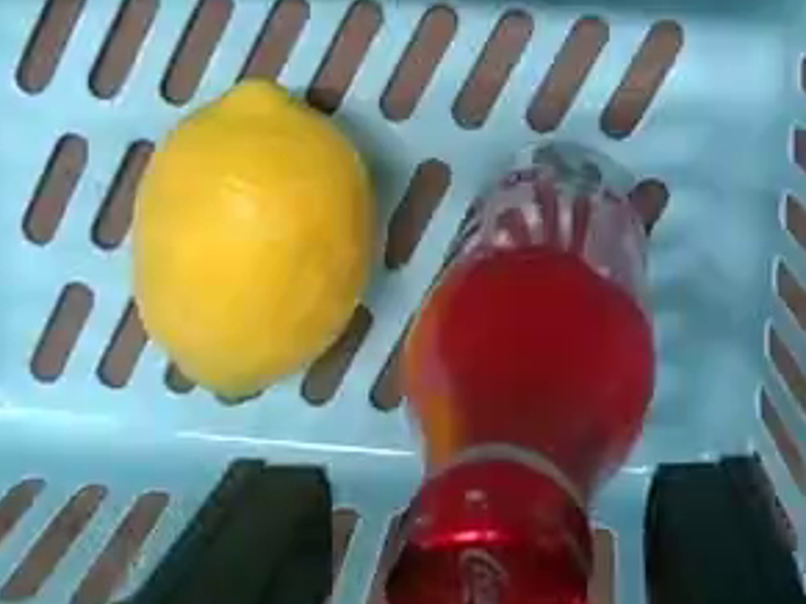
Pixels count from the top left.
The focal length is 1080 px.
Input: Could you tell me whether the lemon-like yellow fruit would fit into a gap 12 centimeters wide? (yes/no)
Output: Yes.
